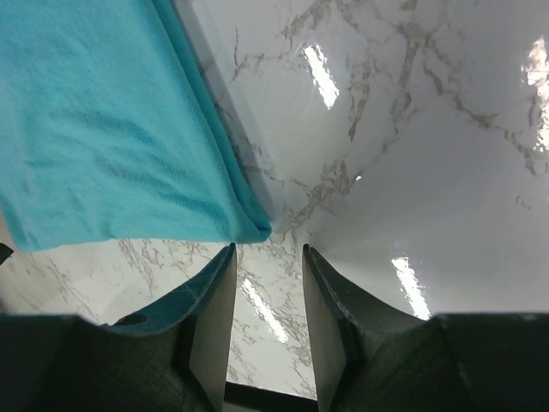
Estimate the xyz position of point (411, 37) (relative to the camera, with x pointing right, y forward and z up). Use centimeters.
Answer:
(3.7, 9.0, 4.6)

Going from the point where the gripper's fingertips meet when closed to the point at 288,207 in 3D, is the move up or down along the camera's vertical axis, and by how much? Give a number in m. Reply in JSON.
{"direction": "up", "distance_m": 0.021}

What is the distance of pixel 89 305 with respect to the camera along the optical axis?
0.343 m

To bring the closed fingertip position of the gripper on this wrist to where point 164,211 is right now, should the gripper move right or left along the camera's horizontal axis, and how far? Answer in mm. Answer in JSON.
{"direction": "left", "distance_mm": 50}

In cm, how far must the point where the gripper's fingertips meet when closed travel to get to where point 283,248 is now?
1.3

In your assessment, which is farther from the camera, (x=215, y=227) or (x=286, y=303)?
(x=286, y=303)

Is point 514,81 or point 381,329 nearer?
point 381,329

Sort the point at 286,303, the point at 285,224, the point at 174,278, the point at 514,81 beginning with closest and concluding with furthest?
the point at 514,81 < the point at 285,224 < the point at 286,303 < the point at 174,278

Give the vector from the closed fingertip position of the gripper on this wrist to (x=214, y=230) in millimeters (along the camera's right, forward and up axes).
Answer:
(-25, 5, 10)

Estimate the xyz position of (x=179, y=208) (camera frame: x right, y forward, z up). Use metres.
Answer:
(-0.043, 0.154, -0.001)

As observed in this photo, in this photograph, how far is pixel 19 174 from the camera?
199 millimetres

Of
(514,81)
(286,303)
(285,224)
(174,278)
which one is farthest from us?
(174,278)

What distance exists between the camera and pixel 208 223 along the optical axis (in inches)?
6.01

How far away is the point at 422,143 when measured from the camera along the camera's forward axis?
104 mm

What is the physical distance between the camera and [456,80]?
0.090 meters

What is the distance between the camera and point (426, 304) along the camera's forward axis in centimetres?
14.0

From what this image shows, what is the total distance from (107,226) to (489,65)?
18.8cm

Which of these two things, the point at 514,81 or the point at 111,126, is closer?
the point at 514,81

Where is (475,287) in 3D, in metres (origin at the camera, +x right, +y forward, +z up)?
(0.076, 0.125, -0.030)

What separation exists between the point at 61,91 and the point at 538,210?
0.184 m

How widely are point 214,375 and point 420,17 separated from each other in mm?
110

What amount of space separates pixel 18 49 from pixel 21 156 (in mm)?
64

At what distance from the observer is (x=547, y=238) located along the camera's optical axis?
103 millimetres

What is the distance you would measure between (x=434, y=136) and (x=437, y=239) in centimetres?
4.0

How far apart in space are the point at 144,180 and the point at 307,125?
8.0 cm

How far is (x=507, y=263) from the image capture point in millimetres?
113

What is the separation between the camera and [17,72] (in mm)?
146
